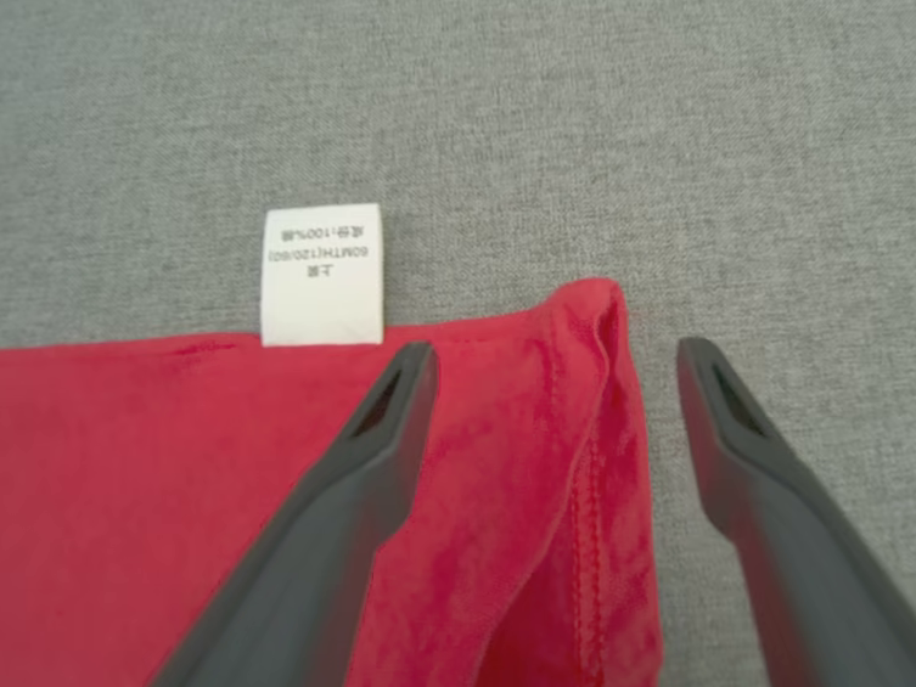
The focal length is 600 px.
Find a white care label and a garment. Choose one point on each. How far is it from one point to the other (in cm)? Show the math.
White care label: pixel (322, 281), depth ≈ 13.4 cm
Garment: pixel (15, 496), depth ≈ 12.7 cm
Gap in the image plane ≈ 8.1 cm
Depth gap = 13.4 - 12.7 = 0.7 cm
Straight-line distance = √(gap in the image plane² + depth gap²) = √(8.1² + 0.7²) = 8.1 cm
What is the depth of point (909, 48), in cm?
16.4
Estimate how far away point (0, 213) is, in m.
0.153
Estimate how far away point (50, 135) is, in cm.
16.1
